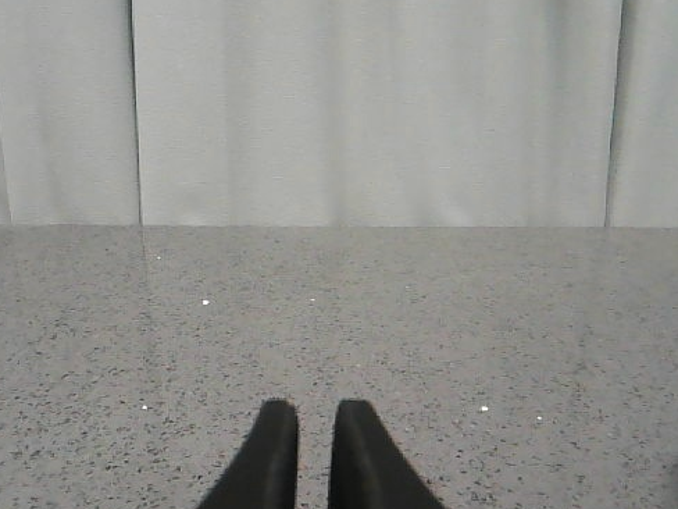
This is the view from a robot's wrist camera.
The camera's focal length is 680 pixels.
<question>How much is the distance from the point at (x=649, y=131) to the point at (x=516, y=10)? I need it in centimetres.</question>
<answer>16.5</answer>
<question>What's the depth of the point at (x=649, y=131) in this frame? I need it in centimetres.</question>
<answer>63.2</answer>
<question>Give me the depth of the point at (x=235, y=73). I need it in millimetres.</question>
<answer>595</answer>
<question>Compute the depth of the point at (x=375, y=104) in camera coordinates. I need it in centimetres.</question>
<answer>63.2</answer>
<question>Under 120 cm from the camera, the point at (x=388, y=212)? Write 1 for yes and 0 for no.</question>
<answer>1</answer>
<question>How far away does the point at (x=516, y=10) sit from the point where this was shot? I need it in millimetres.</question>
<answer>596</answer>
